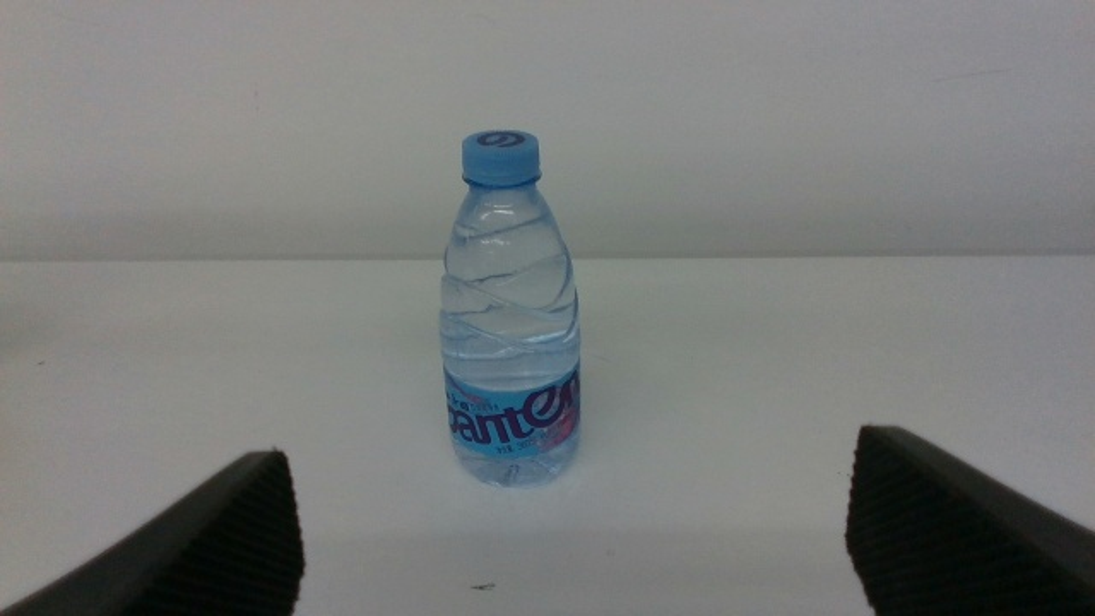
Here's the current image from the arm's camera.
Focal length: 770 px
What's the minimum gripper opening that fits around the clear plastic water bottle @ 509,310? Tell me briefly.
I'd say 5.9 cm.
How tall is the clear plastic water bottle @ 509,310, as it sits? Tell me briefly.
Its top is 16.5 cm up.
